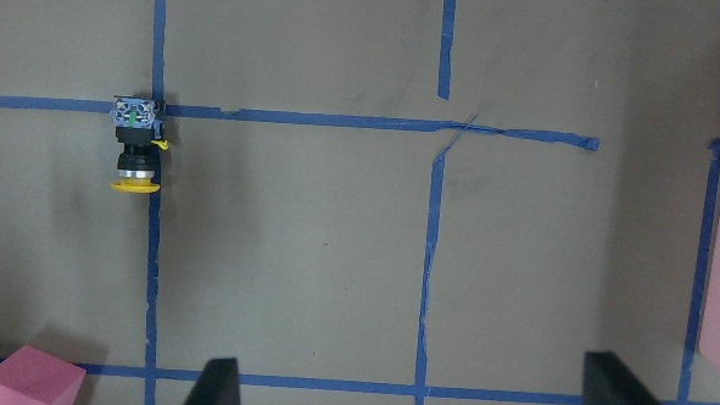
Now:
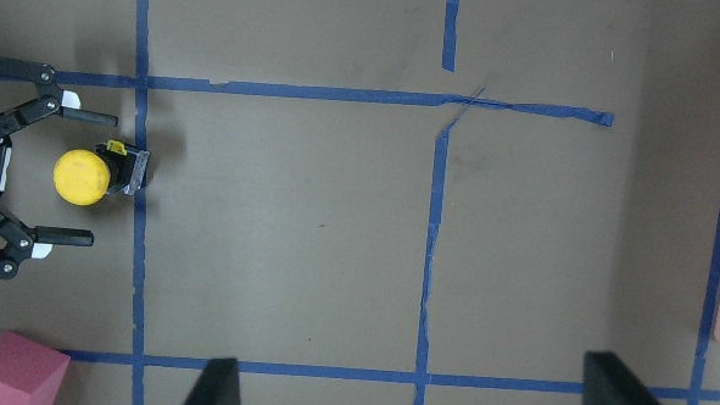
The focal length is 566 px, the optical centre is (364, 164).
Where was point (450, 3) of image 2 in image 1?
[444, 36]
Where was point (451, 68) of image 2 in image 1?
[446, 97]
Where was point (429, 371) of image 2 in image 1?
[428, 384]
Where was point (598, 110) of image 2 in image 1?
[585, 135]
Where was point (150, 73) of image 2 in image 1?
[165, 102]
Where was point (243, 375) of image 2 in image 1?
[248, 386]
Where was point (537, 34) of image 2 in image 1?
[527, 65]
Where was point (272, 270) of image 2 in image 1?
[278, 287]
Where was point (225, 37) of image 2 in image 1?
[236, 68]
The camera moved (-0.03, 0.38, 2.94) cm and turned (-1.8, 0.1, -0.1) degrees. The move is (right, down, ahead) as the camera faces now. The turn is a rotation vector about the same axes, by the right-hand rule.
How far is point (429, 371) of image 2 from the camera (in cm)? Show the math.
Same point in image 1: (428, 384)
Lens distortion: small
With the camera's turn undone = (428, 384) rotated by (1.8, -0.1, 0.1) degrees = (426, 364)
Disparity in y = 364 − 371 = -7 px, too small to triangulate
Depth by eye ≈ 48.7 cm
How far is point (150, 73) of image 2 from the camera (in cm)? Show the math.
Same point in image 1: (165, 102)
Lens distortion: small
With the camera's turn undone = (165, 102) rotated by (1.8, -0.1, 0.1) degrees = (163, 84)
Disparity in x = 163 − 150 = 13 px
Pixels from centre = 163 − 364 = -201 px
Depth = (focal length × move right − pixels from centre × move ahead) / disparity = (566 × (-0.03) − (-201) × 2.94) / 13 = (-16.98 − (-590.94)) / 13 = 573.96 / 13 = 44.2 cm
